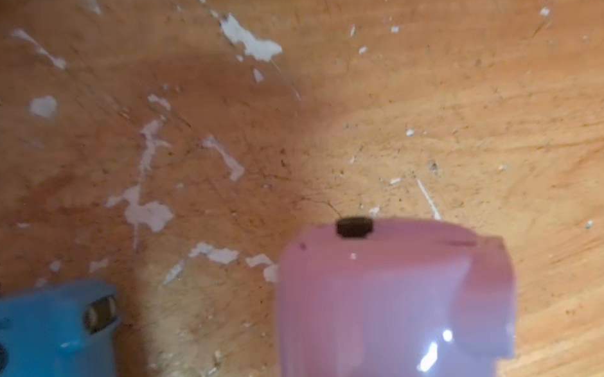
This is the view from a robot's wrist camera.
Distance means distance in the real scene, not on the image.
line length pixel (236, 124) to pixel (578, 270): 5.1 inches.
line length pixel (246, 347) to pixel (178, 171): 2.1 inches.
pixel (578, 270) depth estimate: 5.7 inches.
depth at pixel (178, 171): 5.4 inches.
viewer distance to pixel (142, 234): 5.4 inches.
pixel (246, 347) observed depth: 5.4 inches.
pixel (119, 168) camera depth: 5.3 inches.
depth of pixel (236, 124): 5.4 inches.
